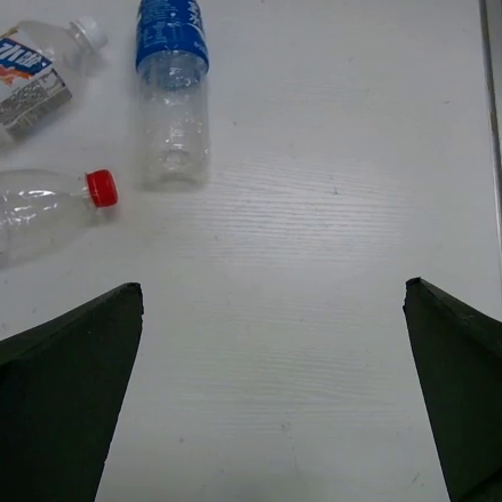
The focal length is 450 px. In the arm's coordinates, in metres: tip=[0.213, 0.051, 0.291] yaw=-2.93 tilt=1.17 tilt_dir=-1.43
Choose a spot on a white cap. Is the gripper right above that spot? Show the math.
White cap: pixel (87, 25)
Where the gripper would land: (239, 338)
Error right in the image ≈ -0.145 m
Error up in the image ≈ 0.274 m
Image right, in the arm's axes = (cos(yaw), sin(yaw)) = (cos(-2.93), sin(-2.93)) = (-0.978, -0.210)
Image up, in the arm's axes = (-sin(yaw), cos(yaw)) = (0.210, -0.978)
Move = error right × image right + error up × image up = -0.145 × (-0.978, -0.210) + 0.274 × (0.210, -0.978) = (0.199, -0.238) m
New position = tip + move = (0.213, 0.051) + (0.199, -0.238) = (0.412, -0.187) m
Length of the move = √(0.199² + (-0.238)²) = 0.310 m
Lined up (within 0.02 m)? 0.310 ≥ 0.02, so no
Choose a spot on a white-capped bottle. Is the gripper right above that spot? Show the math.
White-capped bottle: pixel (170, 63)
Where the gripper would land: (239, 338)
Error right in the image ≈ -0.068 m
Error up in the image ≈ 0.238 m
Image right, in the arm's axes = (cos(yaw), sin(yaw)) = (cos(-2.93), sin(-2.93)) = (-0.978, -0.210)
Image up, in the arm's axes = (-sin(yaw), cos(yaw)) = (0.210, -0.978)
Move = error right × image right + error up × image up = -0.068 × (-0.978, -0.210) + 0.238 × (0.210, -0.978) = (0.116, -0.218) m
New position = tip + move = (0.213, 0.051) + (0.116, -0.218) = (0.329, -0.167) m
Length of the move = √(0.116² + (-0.218)²) = 0.247 m
Lined up (within 0.02 m)? 0.247 ≥ 0.02, so no
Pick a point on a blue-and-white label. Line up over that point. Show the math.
Blue-and-white label: pixel (168, 22)
Where the gripper would land: (239, 338)
Error right in the image ≈ -0.071 m
Error up in the image ≈ 0.273 m
Image right, in the arm's axes = (cos(yaw), sin(yaw)) = (cos(-2.93), sin(-2.93)) = (-0.978, -0.210)
Image up, in the arm's axes = (-sin(yaw), cos(yaw)) = (0.210, -0.978)
Move = error right × image right + error up × image up = -0.071 × (-0.978, -0.210) + 0.273 × (0.210, -0.978) = (0.127, -0.252) m
New position = tip + move = (0.213, 0.051) + (0.127, -0.252) = (0.340, -0.201) m
Length of the move = √(0.127² + (-0.252)²) = 0.282 m
Lined up already (within 0.02 m)? 0.282 ≥ 0.02, so no
